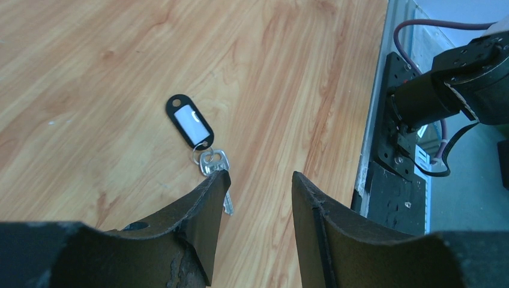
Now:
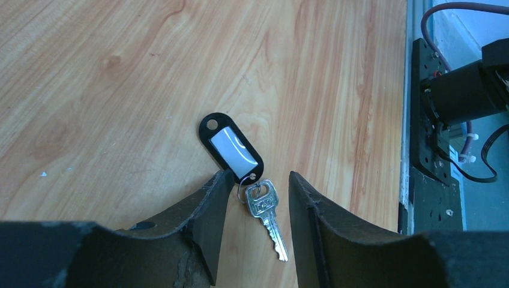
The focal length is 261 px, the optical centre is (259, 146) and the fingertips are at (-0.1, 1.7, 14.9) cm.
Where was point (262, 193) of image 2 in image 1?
[215, 159]
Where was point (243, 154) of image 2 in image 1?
[199, 126]
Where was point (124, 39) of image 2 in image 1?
[118, 40]
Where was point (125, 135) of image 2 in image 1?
[110, 104]
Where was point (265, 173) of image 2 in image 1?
[218, 144]
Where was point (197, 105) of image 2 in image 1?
[169, 89]
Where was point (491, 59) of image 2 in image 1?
[438, 67]
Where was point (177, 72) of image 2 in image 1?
[155, 65]
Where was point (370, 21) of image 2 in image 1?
[341, 36]
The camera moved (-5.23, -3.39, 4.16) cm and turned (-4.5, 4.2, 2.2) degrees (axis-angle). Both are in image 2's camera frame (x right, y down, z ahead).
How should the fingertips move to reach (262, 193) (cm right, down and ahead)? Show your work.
In image 1: (215, 159)
Lens distortion: small
With the camera's turn undone = (215, 159) rotated by (4.5, -4.2, -2.2) degrees = (195, 141)
Disparity in x = 195 - 262 = -67 px
Pixels from centre = 195 - 259 = -64 px
Depth = (focal length · move right - pixels from centre · move ahead) / disparity = (261 · (-5.23) - (-64) · 4.16) / (-67) = (-1365.03 - (-266.24)) / (-67) = -1098.79 / (-67) = 16.4 cm
Right of the camera = (x - centre x) · depth / focal length = (262 - 259) · 16.4 / 261 = 0.2 cm
Down from the camera = (y - centre y) · depth / focal length = (193 - 146) · 16.4 / 261 = 3.0 cm
Offset = (right, down, depth) - fingertips = (0.2, 3.0, 16.4) - (-0.1, 1.7, 14.9) = (0.3, 1.3, 1.5) cm
Would closing now pinch that exact spot? no
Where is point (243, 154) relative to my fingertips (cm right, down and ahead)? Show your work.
In image 1: (199, 126)
Lens distortion: small
With the camera's turn undone = (199, 126) rotated by (4.5, -4.2, -2.2) degrees = (177, 107)
Disparity in x = 177 - 243 = -66 px
Pixels from centre = 177 - 259 = -82 px
Depth = (focal length · move right - pixels from centre · move ahead) / disparity = (261 · (-5.23) - (-82) · 4.16) / (-66) = (-1365.03 - (-341.12)) / (-66) = -1023.91 / (-66) = 15.5 cm
Right of the camera = (x - centre x) · depth / focal length = (243 - 259) · 15.5 / 261 = -1.0 cm
Down from the camera = (y - centre y) · depth / focal length = (154 - 146) · 15.5 / 261 = 0.5 cm
Offset = (right, down, depth) - fingertips = (-1.0, 0.5, 15.5) - (-0.1, 1.7, 14.9) = (-0.9, -1.2, 0.6) cm
Would closing now pinch that exact spot? maybe
